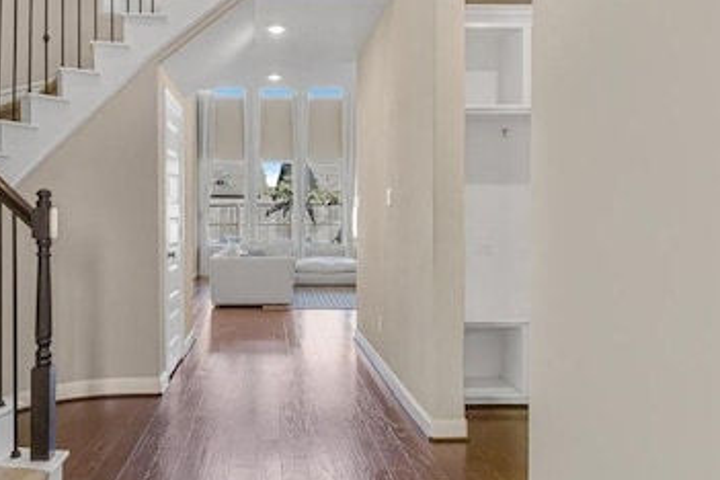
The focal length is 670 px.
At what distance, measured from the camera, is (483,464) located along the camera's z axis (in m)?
3.25

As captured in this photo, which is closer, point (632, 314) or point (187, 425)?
point (632, 314)

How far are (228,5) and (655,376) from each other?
137 inches

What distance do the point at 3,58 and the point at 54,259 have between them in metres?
1.66

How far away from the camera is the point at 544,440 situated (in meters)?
2.20

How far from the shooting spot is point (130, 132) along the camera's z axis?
4.09 m

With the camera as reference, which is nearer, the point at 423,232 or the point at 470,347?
the point at 423,232

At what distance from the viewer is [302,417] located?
3846 millimetres

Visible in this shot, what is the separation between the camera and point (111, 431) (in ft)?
11.4

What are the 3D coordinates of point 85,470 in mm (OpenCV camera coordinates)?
(-1247, 1042, 2948)

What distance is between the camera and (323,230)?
11726 millimetres

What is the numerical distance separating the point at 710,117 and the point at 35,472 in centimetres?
247

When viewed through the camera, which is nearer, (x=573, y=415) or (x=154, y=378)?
(x=573, y=415)

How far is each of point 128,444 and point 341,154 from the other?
28.7 feet

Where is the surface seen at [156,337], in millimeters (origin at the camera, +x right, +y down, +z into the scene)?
(-1319, 627, 4236)

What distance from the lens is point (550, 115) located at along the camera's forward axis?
6.98 feet

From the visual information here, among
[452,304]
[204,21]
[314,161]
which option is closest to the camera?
[452,304]

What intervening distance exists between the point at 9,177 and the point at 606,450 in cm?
342

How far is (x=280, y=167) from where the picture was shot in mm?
11673

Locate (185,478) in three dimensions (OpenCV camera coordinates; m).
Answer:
(-0.77, 1.05, 2.91)

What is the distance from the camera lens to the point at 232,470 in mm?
3032

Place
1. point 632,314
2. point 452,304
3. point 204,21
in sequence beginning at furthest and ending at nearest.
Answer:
point 204,21 → point 452,304 → point 632,314

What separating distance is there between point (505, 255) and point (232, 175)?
26.7 ft
